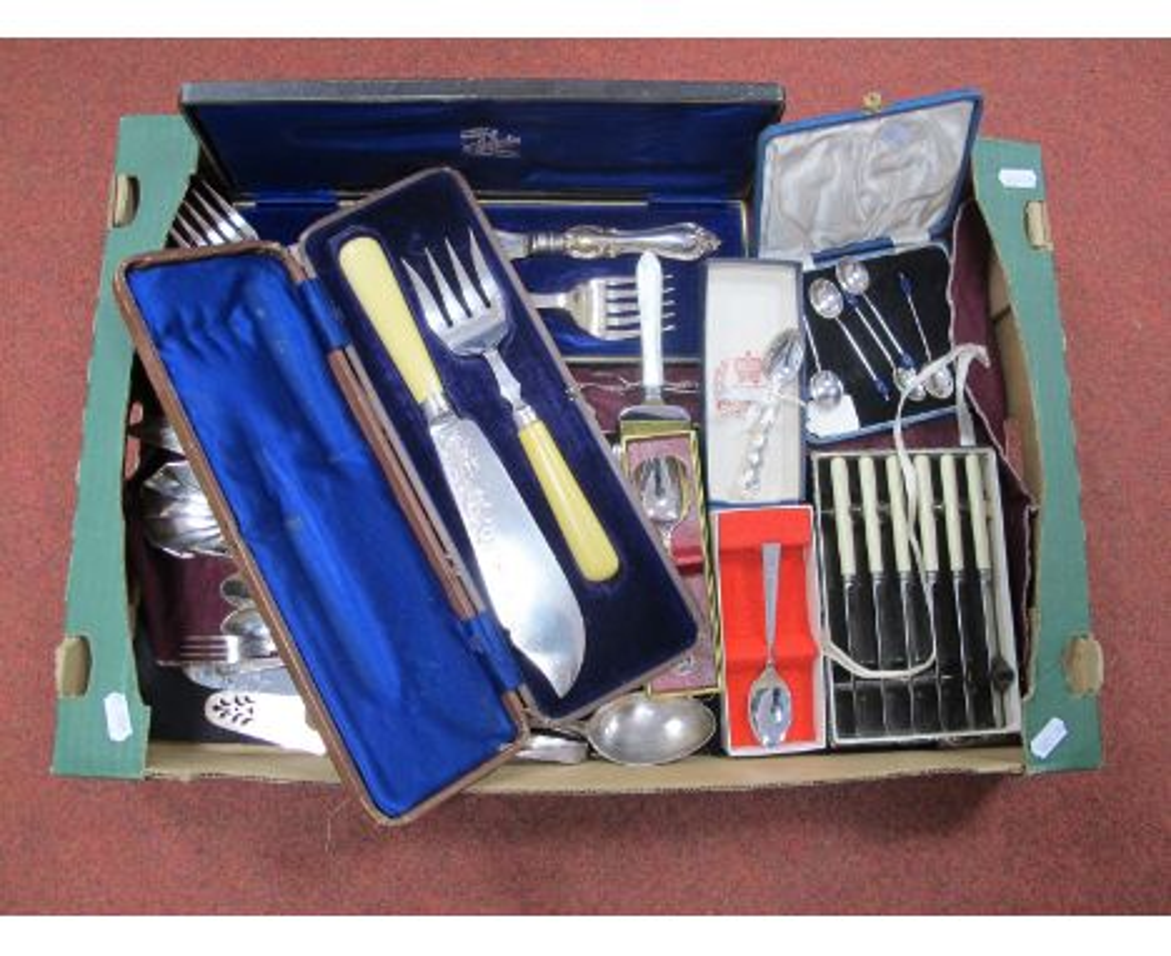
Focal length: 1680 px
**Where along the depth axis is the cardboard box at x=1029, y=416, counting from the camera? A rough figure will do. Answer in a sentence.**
The cardboard box at x=1029, y=416 sits 1044 millimetres from the camera.

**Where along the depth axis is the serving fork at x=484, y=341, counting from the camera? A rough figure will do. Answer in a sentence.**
The serving fork at x=484, y=341 sits 1035 millimetres from the camera.

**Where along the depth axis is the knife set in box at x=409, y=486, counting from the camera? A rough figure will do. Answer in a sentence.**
The knife set in box at x=409, y=486 sits 999 millimetres from the camera.

